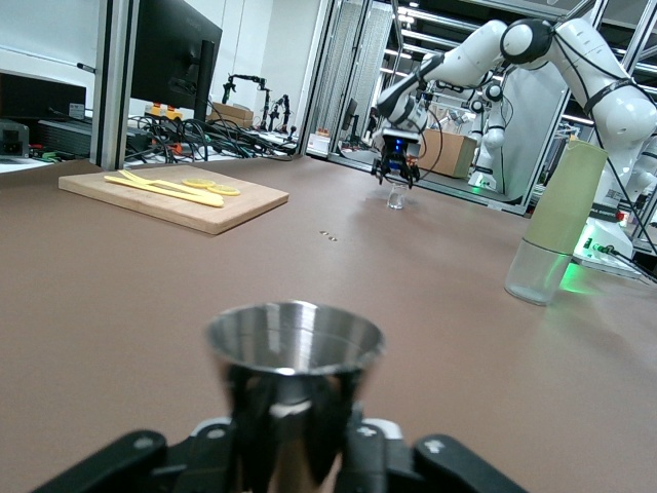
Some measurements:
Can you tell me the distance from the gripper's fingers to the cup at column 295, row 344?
4.0 cm in a straight line.
